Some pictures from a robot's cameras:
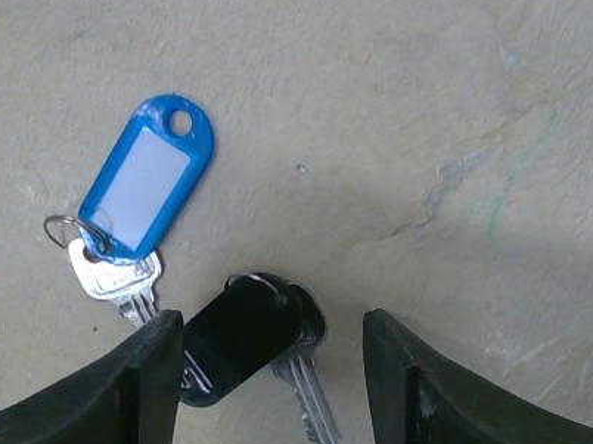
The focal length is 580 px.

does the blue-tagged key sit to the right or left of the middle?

Left.

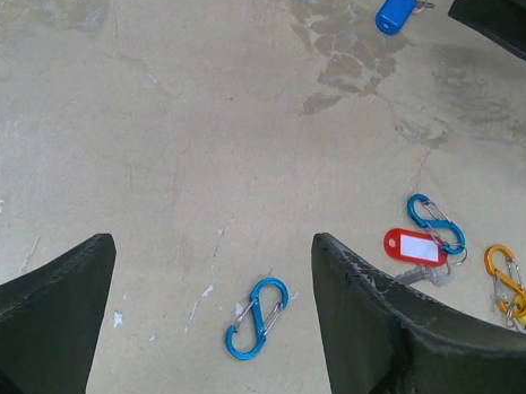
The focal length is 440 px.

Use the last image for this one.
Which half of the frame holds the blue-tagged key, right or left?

Right.

